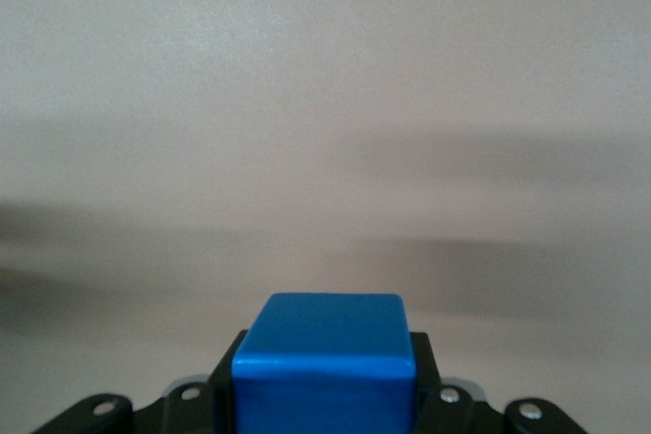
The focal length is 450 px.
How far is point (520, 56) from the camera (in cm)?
26.7
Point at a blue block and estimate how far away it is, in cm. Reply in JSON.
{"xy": [325, 367], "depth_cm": 12.0}
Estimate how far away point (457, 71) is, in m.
0.271
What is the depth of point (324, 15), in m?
0.266
